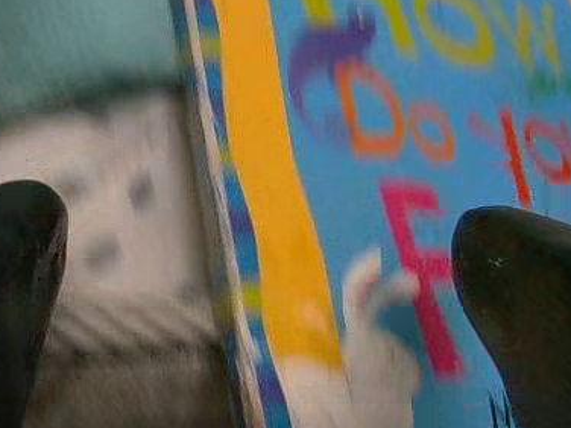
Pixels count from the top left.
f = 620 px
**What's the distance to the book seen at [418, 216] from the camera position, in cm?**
approx. 13.9 cm

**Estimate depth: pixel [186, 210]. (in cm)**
approx. 13.1 cm

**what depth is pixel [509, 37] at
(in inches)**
approx. 7.4 in

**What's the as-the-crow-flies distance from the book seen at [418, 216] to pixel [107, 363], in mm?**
approx. 72 mm

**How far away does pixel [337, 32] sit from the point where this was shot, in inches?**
approx. 5.8 in

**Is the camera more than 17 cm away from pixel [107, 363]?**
no

